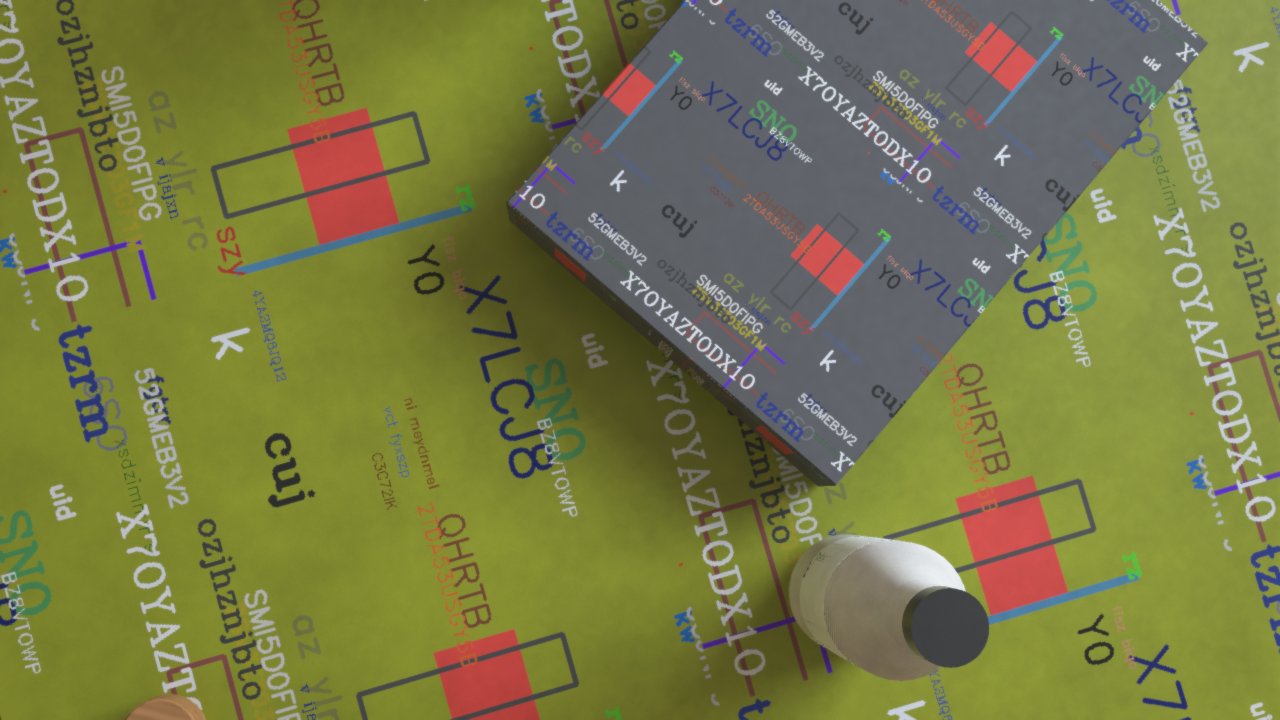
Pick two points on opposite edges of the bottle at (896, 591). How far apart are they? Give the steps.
Actual size ≈ 5.8 cm
Edges: (859, 666), (920, 545)
Apparent size = √((920 − 859)² + (666 − 545)²) = 136 px
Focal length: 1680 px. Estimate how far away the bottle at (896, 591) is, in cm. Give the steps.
Distance = focal length × actual size / apparent size = 1680 × 5.8 / 136 = 71.6 cm
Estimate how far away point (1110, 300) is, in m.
0.888
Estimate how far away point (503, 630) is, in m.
0.859
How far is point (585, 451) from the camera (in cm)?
86.8
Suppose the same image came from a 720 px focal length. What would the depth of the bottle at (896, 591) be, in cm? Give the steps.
Distance = focal length × actual size / apparent size = 720 × 5.8 / 136 = 30.7 cm
